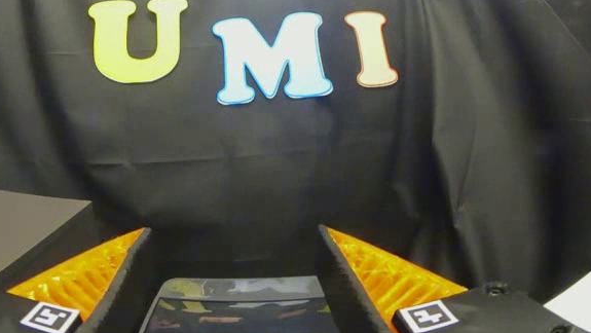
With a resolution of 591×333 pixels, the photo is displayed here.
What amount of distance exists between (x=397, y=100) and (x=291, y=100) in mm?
398

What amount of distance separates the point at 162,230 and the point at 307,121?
1.981 ft

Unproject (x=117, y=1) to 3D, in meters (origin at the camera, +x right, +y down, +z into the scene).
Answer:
(-0.574, -0.603, 0.859)

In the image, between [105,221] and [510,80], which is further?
[105,221]

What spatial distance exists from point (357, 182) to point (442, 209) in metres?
0.318

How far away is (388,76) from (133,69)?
33.63 inches

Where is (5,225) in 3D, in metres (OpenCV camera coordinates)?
(-0.341, 0.108, 0.295)

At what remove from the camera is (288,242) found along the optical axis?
3.590 feet

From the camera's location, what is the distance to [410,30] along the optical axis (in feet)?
3.648

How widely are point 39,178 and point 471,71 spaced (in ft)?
4.736

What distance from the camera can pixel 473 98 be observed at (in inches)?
38.01

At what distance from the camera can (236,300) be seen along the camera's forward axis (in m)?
0.525

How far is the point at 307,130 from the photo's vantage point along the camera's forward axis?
1.060m

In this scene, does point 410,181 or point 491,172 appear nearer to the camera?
point 491,172

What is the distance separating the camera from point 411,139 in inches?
45.42

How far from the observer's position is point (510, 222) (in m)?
0.856

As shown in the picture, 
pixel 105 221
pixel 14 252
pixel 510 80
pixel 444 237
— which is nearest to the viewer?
pixel 14 252

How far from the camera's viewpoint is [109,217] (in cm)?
95.3

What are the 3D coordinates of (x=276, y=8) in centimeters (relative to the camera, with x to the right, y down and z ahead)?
(-4.7, -58.9, 99.2)

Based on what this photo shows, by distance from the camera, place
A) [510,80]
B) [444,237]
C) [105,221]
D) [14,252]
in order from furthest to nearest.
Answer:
[444,237], [105,221], [510,80], [14,252]

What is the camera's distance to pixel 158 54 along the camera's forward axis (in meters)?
0.924

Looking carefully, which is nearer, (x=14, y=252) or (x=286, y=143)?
(x=14, y=252)

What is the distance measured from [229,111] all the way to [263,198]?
32.8cm
